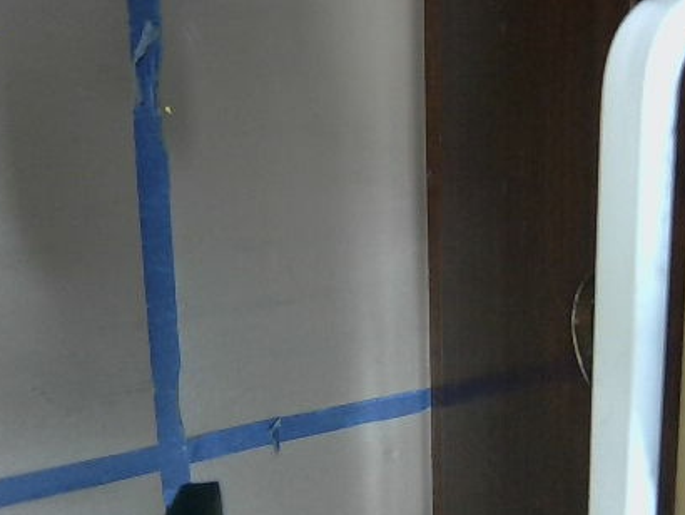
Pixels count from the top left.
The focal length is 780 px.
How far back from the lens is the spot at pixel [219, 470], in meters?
around 0.309 m

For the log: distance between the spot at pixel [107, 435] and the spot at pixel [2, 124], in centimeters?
around 11.4 cm

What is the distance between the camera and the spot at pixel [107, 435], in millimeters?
around 290 mm

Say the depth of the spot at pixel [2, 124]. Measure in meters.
around 0.250 m

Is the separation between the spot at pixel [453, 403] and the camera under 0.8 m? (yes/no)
yes

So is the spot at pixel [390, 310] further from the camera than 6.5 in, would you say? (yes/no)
yes

